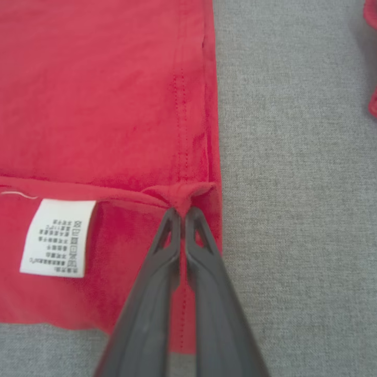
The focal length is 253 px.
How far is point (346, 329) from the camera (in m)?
0.122
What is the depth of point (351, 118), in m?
0.150
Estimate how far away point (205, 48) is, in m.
0.163
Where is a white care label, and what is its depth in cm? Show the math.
Position in the image: (58, 237)
Edge pixels: (51, 276), (63, 200)
Size in pixels = √((63 - 51)² + (276 - 200)²) = 77 px
True size ≈ 3.3 cm
Depth = focal length × true size / size in pixels = 253 × 3.3 / 77 = 10.8 cm
